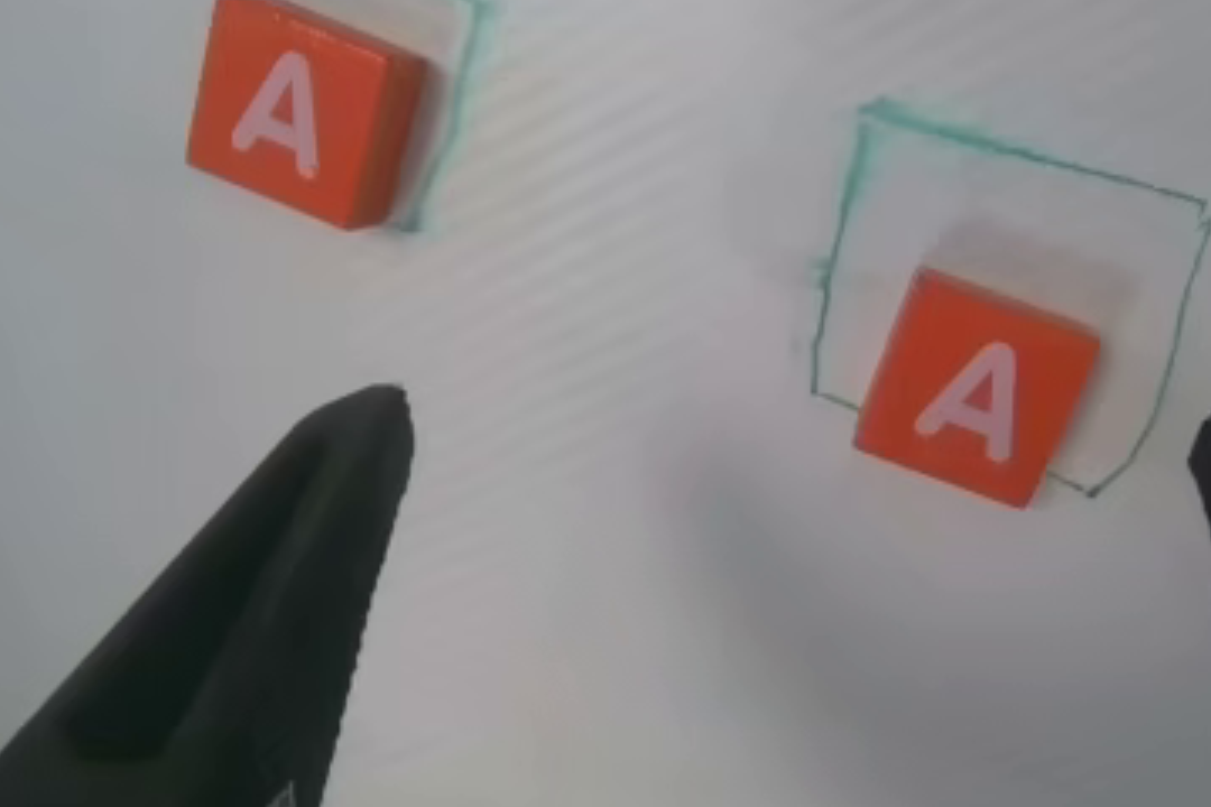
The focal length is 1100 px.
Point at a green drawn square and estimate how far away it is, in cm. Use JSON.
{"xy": [893, 119], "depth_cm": 17.3}
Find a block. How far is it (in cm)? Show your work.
Location: (307, 85)
Edges: (203, 71), (406, 152)
Size in the image = √((406 − 203)² + (152 − 71)²) = 219 px
Physical size ≈ 3.3 cm
Distance = focal length × physical size ÷ size in the image = 1100 × 3.3 ÷ 219 = 16.6 cm
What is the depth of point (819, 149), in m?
0.18
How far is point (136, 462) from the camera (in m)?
0.22
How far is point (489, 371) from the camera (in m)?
0.20
